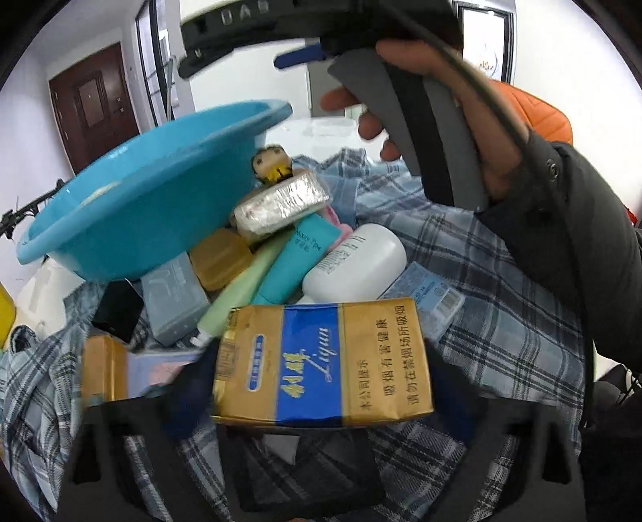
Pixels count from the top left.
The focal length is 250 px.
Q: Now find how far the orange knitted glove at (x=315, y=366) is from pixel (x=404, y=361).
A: I can't answer that: there isn't an orange knitted glove in the photo.
Q: Tell me the distance from the camera to pixel (x=445, y=102).
A: Maybe 0.093 meters.
Q: Locate a plaid cloth with one point.
A: (x=502, y=321)
